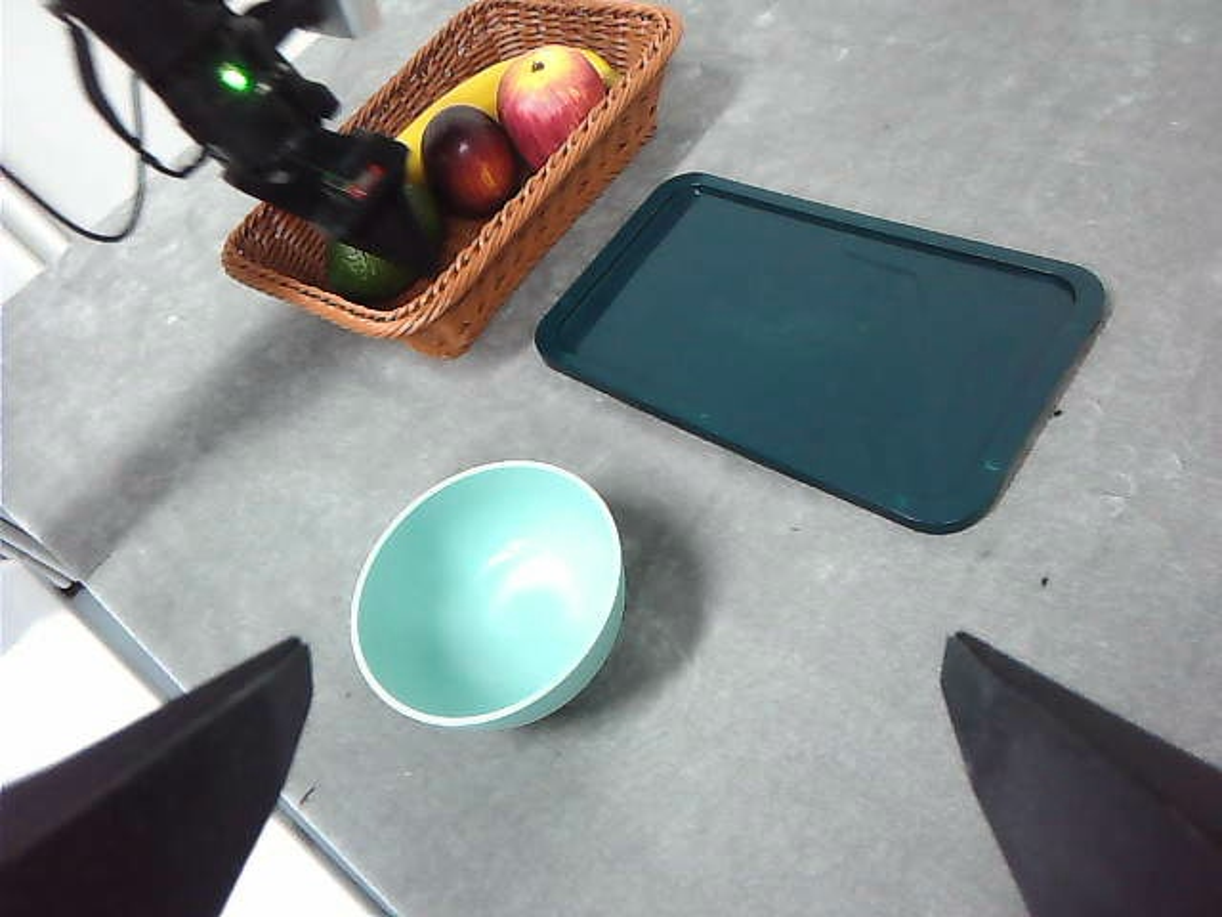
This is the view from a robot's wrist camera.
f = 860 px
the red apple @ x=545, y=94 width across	6.4 centimeters
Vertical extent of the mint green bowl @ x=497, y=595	6.0 centimeters
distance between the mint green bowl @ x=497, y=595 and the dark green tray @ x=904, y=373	22.5 centimeters
